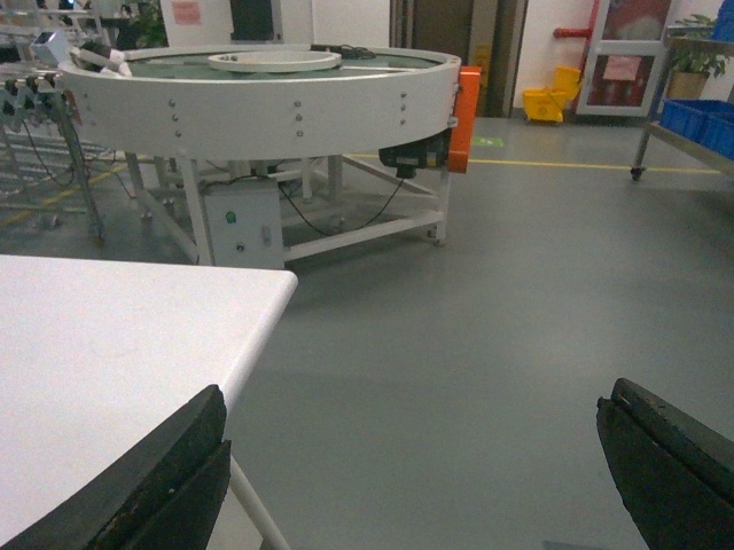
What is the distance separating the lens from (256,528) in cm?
72.0

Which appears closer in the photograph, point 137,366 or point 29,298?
point 137,366

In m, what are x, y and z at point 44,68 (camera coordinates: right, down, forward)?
(-1.640, -1.078, 2.278)

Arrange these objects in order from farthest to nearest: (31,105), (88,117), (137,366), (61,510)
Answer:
1. (31,105)
2. (88,117)
3. (137,366)
4. (61,510)

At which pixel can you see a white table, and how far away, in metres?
[103, 345], 0.450 metres

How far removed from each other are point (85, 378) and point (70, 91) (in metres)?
1.676

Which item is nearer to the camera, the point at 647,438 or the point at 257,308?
the point at 647,438

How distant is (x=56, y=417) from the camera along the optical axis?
14.68 inches

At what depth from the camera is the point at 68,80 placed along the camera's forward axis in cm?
161.6

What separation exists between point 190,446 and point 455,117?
2.066 meters

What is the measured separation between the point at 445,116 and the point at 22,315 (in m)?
1.709

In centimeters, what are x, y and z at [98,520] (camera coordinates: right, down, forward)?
(-3.8, 3.2, 6.3)

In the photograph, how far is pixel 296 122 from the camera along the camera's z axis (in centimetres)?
149.2

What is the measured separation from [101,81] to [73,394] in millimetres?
1481

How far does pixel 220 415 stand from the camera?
0.099 m

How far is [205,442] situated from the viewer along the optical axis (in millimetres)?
90

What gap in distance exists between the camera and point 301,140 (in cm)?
151.9

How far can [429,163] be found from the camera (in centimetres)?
203.6
